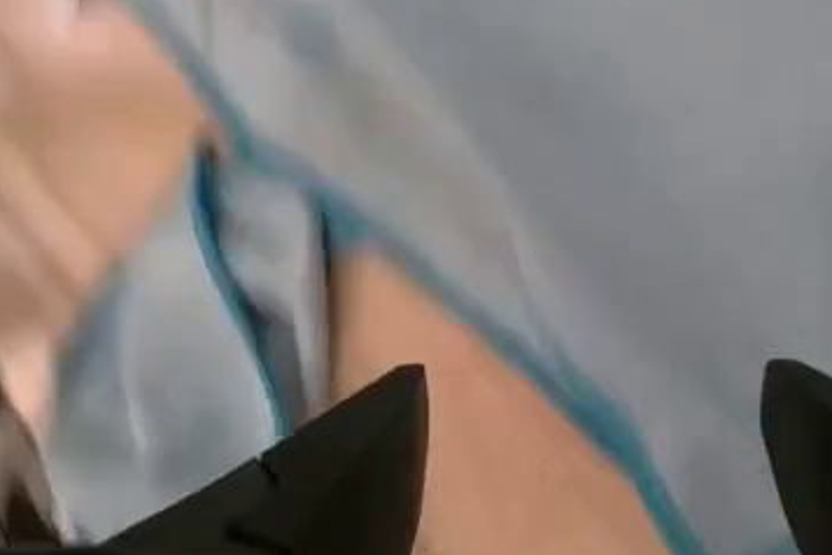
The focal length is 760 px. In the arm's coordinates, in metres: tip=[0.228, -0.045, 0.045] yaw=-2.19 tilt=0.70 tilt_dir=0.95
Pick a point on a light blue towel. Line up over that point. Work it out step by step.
Light blue towel: at (746, 99)
Where the gripper would land: (750, 284)
Offset right in the picture: about -0.005 m
Offset up in the picture: about 0.036 m
Picture right, in the arm's axes = (cos(yaw), sin(yaw)) = (cos(-2.19), sin(-2.19)) = (-0.580, -0.814)
Picture up, in the arm's axes = (-sin(yaw), cos(yaw)) = (0.814, -0.580)
Move = offset right * picture right + offset up * picture up = -0.005 * (-0.580, -0.814) + 0.036 * (0.814, -0.580) = (0.032, -0.017) m
Goal = tip + move = (0.228, -0.045) + (0.032, -0.017) = (0.260, -0.062) m
Length of the move = sqrt(0.032^2 + (-0.017)^2) = 0.036 m
Lined up already (within 0.02 m)? 0.036 >= 0.02, so no
